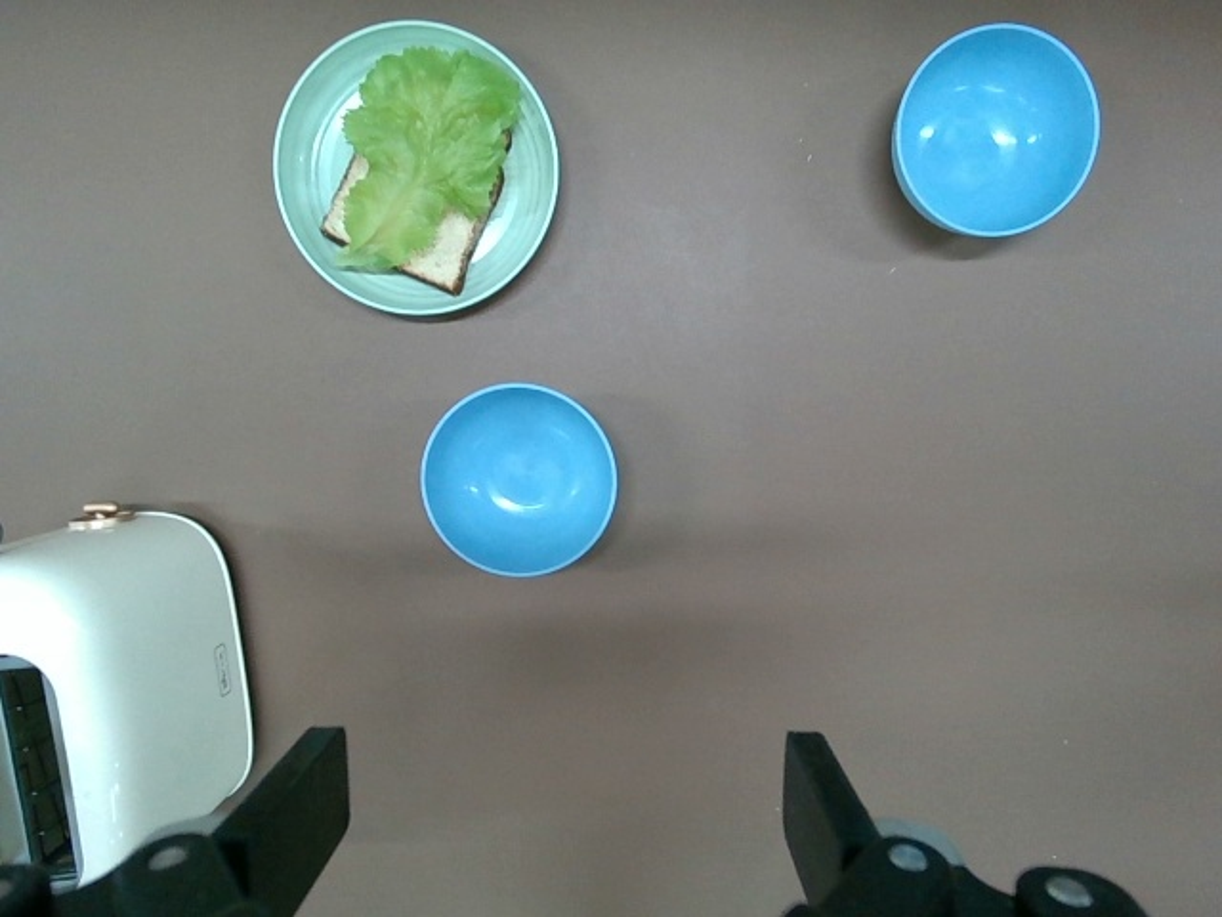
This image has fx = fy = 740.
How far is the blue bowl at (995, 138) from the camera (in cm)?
47.9
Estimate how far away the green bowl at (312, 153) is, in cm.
51.1
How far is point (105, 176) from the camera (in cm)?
53.8
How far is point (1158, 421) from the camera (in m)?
0.556
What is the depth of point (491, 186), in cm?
51.7
